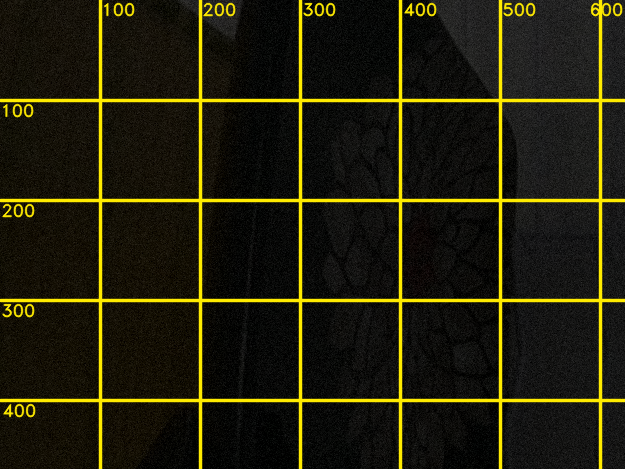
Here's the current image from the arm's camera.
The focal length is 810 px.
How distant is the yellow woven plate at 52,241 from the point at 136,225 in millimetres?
35
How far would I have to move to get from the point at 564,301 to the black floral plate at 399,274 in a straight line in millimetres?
172
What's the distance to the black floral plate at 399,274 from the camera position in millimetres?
189
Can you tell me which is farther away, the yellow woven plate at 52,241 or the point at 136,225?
point at 136,225
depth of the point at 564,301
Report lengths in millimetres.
338
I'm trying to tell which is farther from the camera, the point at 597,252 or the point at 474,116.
point at 597,252
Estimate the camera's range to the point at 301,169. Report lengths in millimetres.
139
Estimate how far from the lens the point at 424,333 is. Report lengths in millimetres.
205
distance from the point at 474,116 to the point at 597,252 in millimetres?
132
